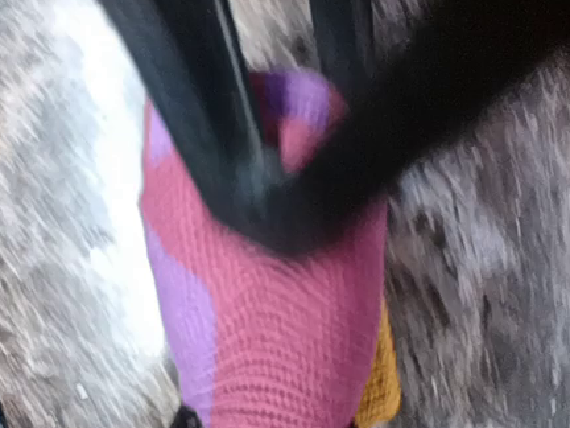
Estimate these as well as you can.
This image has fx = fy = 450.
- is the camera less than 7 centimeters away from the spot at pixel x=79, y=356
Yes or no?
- No.
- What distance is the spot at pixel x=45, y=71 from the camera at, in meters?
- About 0.088 meters.
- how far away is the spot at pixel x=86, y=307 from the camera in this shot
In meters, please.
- About 0.094 meters.
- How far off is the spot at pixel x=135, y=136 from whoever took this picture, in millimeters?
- About 91 millimeters.
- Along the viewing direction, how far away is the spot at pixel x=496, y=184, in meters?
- About 0.096 meters.
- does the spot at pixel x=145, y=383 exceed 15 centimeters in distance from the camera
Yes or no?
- No.
